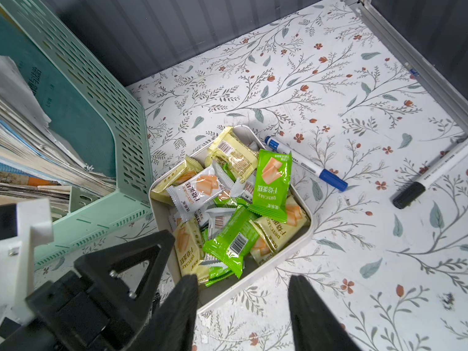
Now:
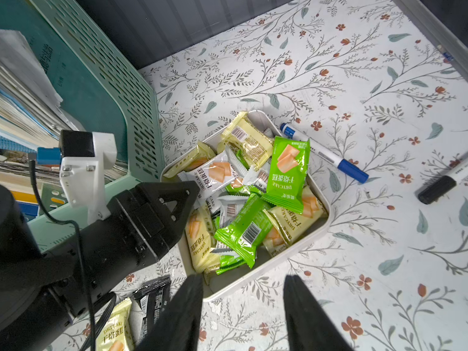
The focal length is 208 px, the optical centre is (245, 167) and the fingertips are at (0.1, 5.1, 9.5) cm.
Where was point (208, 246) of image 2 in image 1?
[197, 259]
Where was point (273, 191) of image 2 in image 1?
[259, 202]
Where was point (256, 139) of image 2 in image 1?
[241, 153]
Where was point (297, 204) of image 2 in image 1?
[282, 213]
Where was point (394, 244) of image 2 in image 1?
[373, 248]
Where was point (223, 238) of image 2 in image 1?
[211, 249]
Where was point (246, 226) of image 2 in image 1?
[233, 236]
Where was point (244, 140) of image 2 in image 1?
[230, 153]
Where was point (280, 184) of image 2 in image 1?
[265, 195]
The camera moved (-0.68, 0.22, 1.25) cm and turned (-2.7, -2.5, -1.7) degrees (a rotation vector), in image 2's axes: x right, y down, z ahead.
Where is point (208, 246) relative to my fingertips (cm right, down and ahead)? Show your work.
Match in image 1: (197, 259)
Lens distortion: small
With the camera's turn undone = (197, 259) rotated by (2.7, 2.5, 1.7) degrees = (205, 245)
Shift in x = 205 - 208 = -3 px, too small to triangulate
Depth ≈ 26.2 cm
Right of the camera ≈ -4.6 cm
Down from the camera ≈ 9.3 cm
From the fingertips = (right, down, depth) - fingertips = (-4.6, 9.3, 26.2) - (0.1, 5.1, 9.5) = (-4.7, 4.2, 16.7) cm
Between the fingers? no
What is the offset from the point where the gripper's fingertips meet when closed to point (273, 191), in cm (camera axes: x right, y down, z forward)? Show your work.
Match in image 1: (259, 202)
Lens distortion: small
With the camera's turn undone = (259, 202) rotated by (2.7, 2.5, 1.7) degrees = (267, 193)
Shift in x = 267 - 273 = -6 px, too small to triangulate
Depth ≈ 25.9 cm
Right of the camera = (x - centre x) × depth / focal length = (273 - 245) × 25.9 / 208 = 3.5 cm
Down from the camera = (y - centre y) × depth / focal length = (191 - 167) × 25.9 / 208 = 3.0 cm
From the fingertips = (right, down, depth) - fingertips = (3.5, 3.0, 25.9) - (0.1, 5.1, 9.5) = (3.4, -2.1, 16.4) cm
Between the fingers? no
